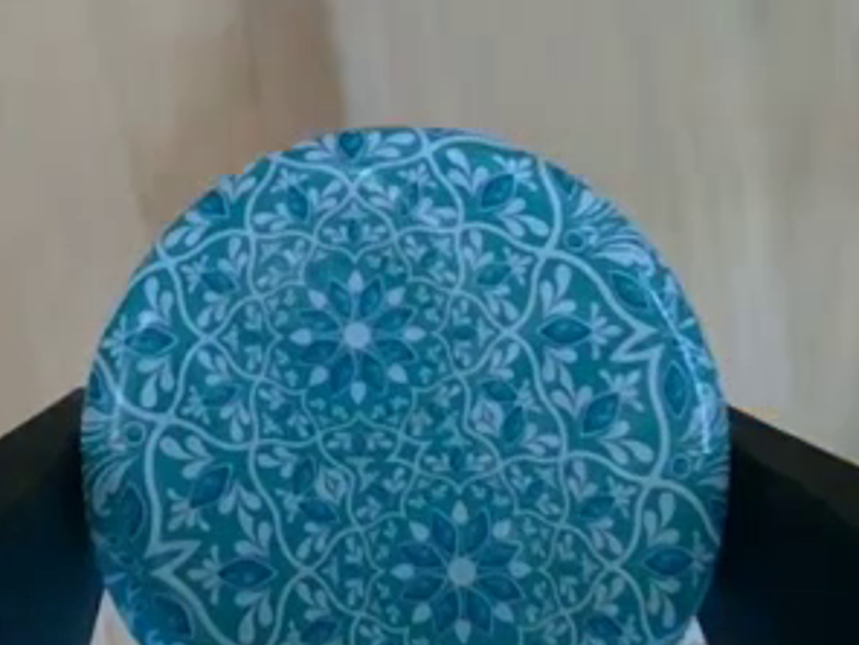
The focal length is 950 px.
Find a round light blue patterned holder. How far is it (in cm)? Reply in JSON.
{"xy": [407, 419], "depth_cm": 8.4}
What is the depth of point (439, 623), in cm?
8.3
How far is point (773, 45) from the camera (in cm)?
17.4
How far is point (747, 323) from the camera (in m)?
0.181
